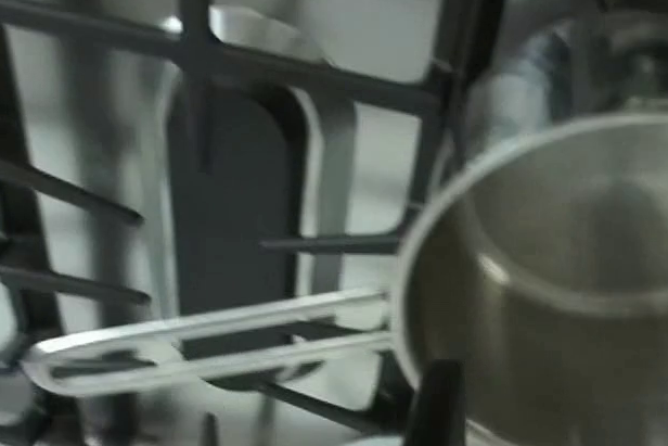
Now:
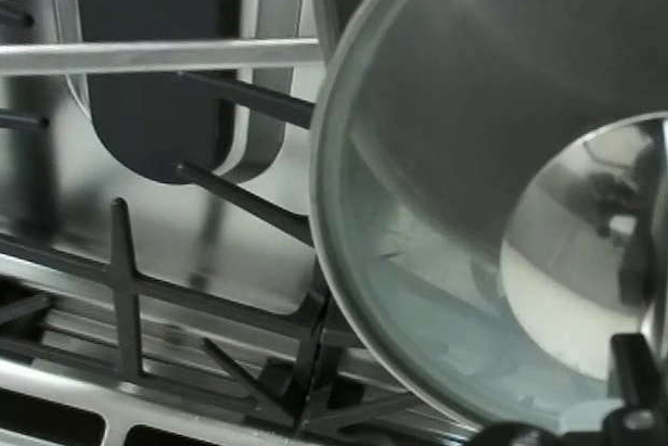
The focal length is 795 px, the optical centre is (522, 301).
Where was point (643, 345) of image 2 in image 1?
moved
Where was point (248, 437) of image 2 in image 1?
out of view
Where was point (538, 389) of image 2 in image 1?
out of view
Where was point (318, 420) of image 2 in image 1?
out of view
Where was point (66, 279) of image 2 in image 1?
out of view
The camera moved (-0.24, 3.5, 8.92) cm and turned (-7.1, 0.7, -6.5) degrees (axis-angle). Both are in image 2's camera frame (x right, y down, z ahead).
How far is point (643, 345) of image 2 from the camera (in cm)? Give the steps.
In image 1: it moved, so can't triangulate
Depth by eye ~ 15.9 cm
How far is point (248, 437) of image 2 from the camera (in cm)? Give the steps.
In image 1: out of view, so can't triangulate
Depth by eye ~ 50.7 cm
